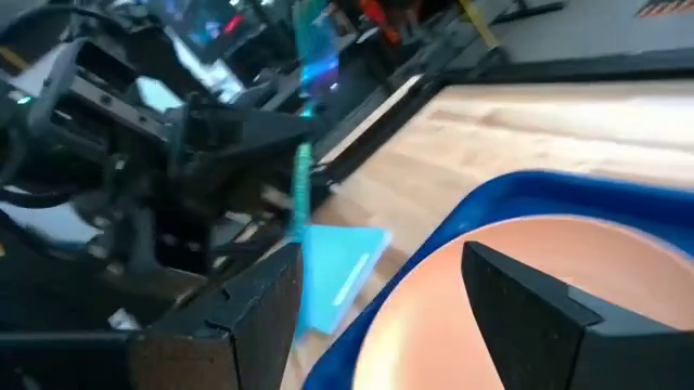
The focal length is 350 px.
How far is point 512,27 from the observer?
9.958 feet

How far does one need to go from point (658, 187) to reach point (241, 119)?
31.4cm

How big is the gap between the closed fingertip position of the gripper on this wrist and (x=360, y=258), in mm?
366

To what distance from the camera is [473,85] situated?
65.3 centimetres

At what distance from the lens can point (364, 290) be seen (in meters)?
0.431

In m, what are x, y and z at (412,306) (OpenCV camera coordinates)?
(0.057, 0.106, 0.341)

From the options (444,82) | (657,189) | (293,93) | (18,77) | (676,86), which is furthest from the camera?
(18,77)

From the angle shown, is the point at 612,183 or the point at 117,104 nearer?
the point at 117,104

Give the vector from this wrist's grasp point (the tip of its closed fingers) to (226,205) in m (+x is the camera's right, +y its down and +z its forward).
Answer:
(-0.093, -0.013, 0.119)

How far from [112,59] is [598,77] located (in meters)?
0.512

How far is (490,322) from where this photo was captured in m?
0.088

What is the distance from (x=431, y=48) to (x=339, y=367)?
138.50 inches

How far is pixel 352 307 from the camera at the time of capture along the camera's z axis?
42.2cm

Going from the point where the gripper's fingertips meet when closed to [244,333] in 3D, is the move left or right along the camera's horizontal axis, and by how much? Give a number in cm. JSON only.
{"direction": "left", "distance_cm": 3.0}

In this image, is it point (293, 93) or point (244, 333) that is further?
point (293, 93)

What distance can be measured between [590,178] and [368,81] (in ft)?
10.965

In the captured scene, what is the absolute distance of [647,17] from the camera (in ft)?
6.512

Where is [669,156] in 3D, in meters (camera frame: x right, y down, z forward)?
(0.285, -0.037, 0.315)

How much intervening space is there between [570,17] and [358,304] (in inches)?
117.60

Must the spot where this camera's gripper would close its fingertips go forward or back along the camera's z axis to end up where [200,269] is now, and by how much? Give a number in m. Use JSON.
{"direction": "forward", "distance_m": 0.111}

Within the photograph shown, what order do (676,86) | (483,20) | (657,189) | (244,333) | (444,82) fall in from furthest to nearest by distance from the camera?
(483,20)
(444,82)
(676,86)
(657,189)
(244,333)

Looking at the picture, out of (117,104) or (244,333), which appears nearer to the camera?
(244,333)

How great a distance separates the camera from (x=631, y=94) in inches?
15.53

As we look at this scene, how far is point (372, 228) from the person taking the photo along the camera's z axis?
0.519 metres

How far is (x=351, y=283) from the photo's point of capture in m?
0.446

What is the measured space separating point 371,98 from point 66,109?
3.453 metres

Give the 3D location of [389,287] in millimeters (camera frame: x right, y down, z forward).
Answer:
(41, 103, 401)
